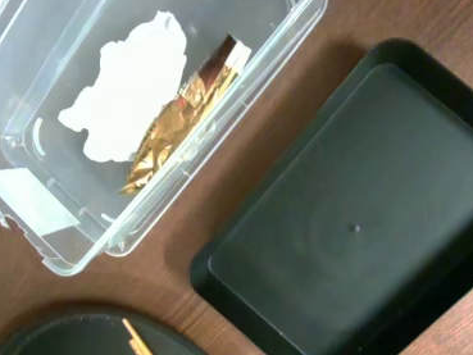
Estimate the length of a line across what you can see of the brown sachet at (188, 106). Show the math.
Actual size ≈ 15.6 cm
Edges: (127, 177), (243, 45)
Apparent size = √((243 − 127)² + (177 − 45)²) = 176 px
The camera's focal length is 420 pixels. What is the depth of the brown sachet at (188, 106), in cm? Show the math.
Distance from the camera = focal length × actual size ÷ apparent size = 420 × 15.6 ÷ 176 = 37.2 cm
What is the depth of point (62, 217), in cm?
40.0
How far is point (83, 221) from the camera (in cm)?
42.3
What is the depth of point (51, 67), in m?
0.421
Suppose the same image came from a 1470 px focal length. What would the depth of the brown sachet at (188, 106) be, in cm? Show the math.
Distance from the camera = focal length × actual size ÷ apparent size = 1470 × 15.6 ÷ 176 = 130.3 cm
